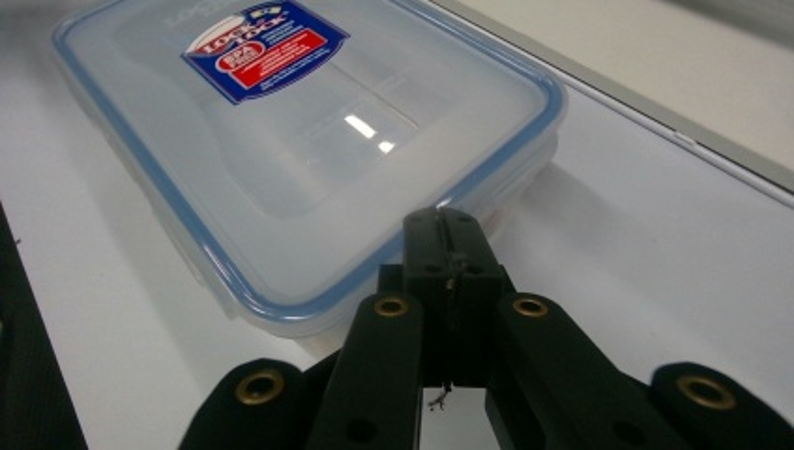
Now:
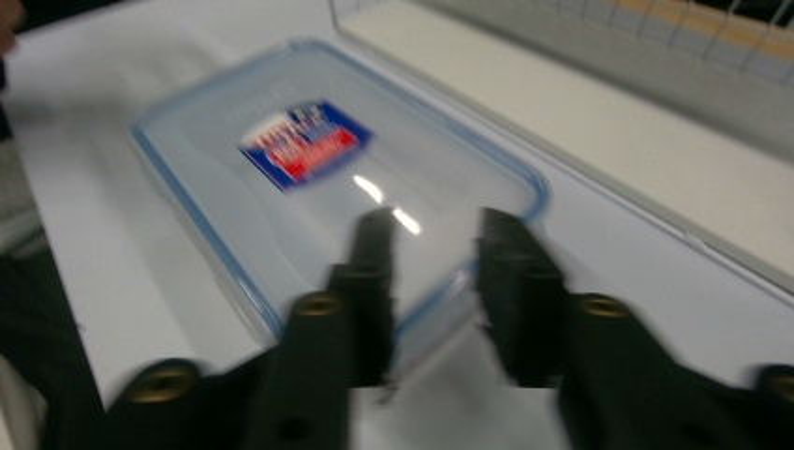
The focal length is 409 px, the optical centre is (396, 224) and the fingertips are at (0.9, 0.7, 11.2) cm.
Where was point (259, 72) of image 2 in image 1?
out of view
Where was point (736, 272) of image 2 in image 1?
[731, 173]
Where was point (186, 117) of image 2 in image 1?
[118, 22]
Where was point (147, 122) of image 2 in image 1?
[71, 30]
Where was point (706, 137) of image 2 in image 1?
[708, 31]
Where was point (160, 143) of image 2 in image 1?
[86, 53]
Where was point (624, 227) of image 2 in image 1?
[614, 132]
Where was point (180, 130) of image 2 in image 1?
[111, 37]
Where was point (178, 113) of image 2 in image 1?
[110, 18]
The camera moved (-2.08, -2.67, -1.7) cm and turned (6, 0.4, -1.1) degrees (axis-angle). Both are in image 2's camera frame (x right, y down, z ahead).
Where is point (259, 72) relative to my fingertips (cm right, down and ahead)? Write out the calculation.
Match in image 1: out of view, so can't triangulate
Depth: about 23.6 cm
Right of the camera: about -8.0 cm
Down from the camera: about -8.9 cm
From the fingertips = (right, down, depth) - fingertips = (-8.0, -8.9, 23.6) - (0.9, 0.7, 11.2) = (-8.9, -9.6, 12.4) cm
Between the fingers? no
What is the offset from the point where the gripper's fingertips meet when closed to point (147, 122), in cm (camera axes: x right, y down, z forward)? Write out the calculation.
Match in image 1: (71, 30)
Lens distortion: small
With the camera's turn undone = (71, 30) rotated by (-6, -0.4, 1.1) degrees = (84, 73)
Parallax in x = 84 - 147 = -63 px
Pixels from centre = 84 - 396 = -312 px
Depth = (focal length * move right - pixels from centre * move ahead) / parallax = (409 * (-2.08) - (-312) * (-1.7)) / (-63) = (-850.72 - 530.4) / (-63) = -1381.12 / (-63) = 21.9 cm
Right of the camera: about -13.5 cm
Down from the camera: about -5.5 cm
From the fingertips = (right, down, depth) - fingertips = (-13.5, -5.5, 21.9) - (0.9, 0.7, 11.2) = (-14.4, -6.2, 10.7) cm
Between the fingers? no
